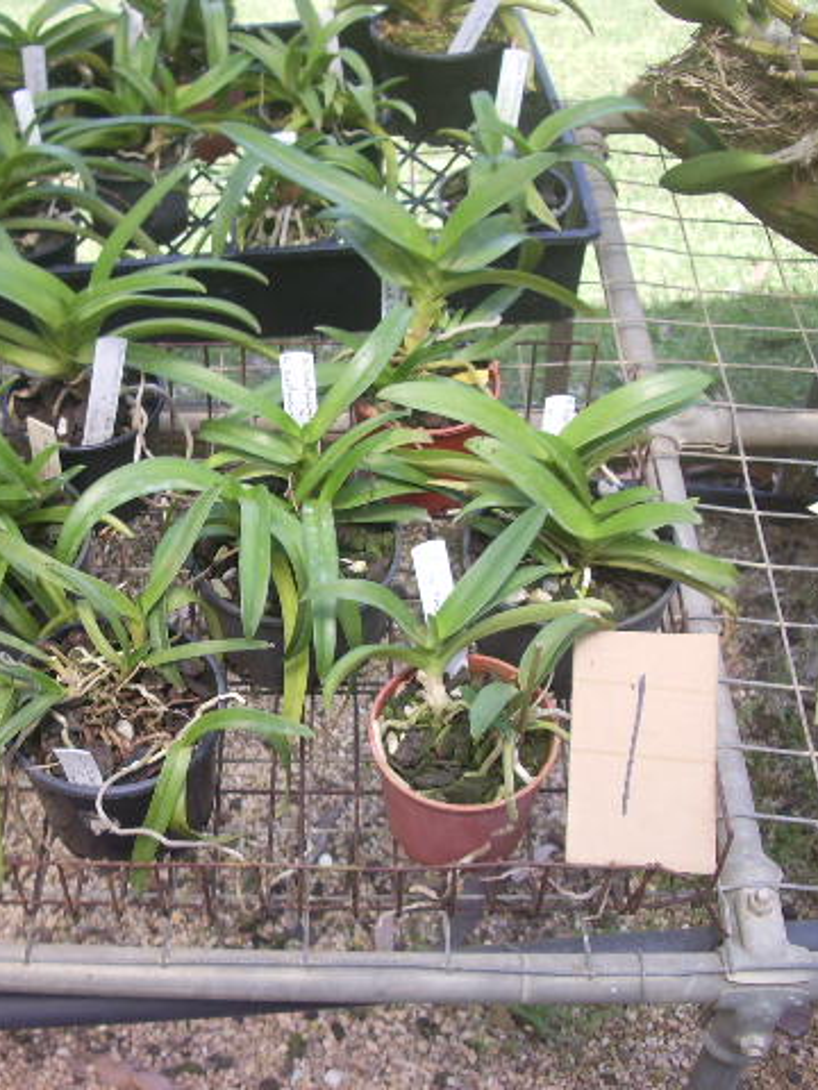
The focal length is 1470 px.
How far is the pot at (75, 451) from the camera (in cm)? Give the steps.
Edge pixels: (6, 422), (159, 422)
True span ≈ 10.7 cm
Span in the image = 159 − 6 = 153 px
Distance = focal length × true span / span in the image = 1470 × 10.7 / 153 = 102.8 cm
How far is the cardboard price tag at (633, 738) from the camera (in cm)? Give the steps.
Edge pixels: (648, 632), (640, 869)
True span ≈ 12.8 cm
Span in the image = √((648 − 640)² + (869 − 632)²) = 237 px
Distance = focal length × true span / span in the image = 1470 × 12.8 / 237 = 79.4 cm
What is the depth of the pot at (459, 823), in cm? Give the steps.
Edge pixels: (471, 654), (470, 862)
True span ≈ 11.8 cm
Span in the image = √((471 − 470)² + (862 − 654)²) = 208 px
Distance = focal length × true span / span in the image = 1470 × 11.8 / 208 = 83.4 cm
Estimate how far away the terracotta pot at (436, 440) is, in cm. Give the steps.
Edge pixels: (355, 418), (499, 372)
True span ≈ 10.4 cm
Span in the image = √((499 − 355)² + (418 − 372)²) = 151 px
Distance = focal length × true span / span in the image = 1470 × 10.4 / 151 = 101.2 cm
